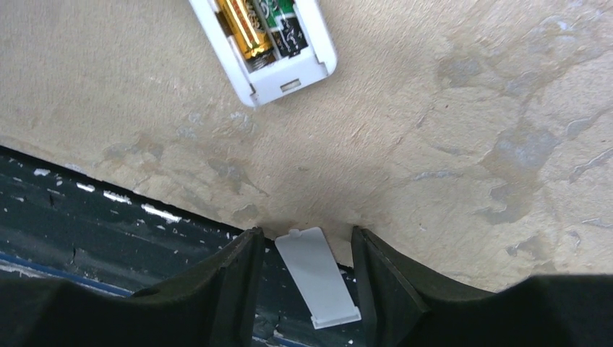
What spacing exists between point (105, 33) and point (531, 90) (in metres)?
0.165

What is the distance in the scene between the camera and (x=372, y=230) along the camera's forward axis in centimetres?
15.2

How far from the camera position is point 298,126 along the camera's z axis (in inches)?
5.16

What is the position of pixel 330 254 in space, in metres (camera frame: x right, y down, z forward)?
(0.009, 0.038, 0.156)

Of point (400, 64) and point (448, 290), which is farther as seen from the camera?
point (400, 64)

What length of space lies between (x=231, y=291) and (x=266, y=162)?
0.057 meters

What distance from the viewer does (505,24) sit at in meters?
0.110

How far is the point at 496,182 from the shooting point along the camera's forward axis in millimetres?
138

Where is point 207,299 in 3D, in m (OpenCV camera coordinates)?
(-0.027, 0.032, 0.081)

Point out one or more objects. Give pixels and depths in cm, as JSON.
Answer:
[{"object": "small white battery cover", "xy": [319, 283], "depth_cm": 16.1}, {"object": "remote control", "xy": [285, 76], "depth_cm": 10.4}]

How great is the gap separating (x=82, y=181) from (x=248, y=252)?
88 millimetres

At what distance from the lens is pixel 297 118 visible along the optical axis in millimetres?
130

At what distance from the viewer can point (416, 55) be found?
0.116m

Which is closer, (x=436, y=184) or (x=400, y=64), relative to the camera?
(x=400, y=64)

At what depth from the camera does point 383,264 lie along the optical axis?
4.13 inches

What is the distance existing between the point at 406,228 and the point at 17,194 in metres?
0.189

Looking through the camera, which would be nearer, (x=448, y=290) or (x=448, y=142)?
(x=448, y=290)

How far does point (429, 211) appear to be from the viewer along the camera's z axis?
0.146m
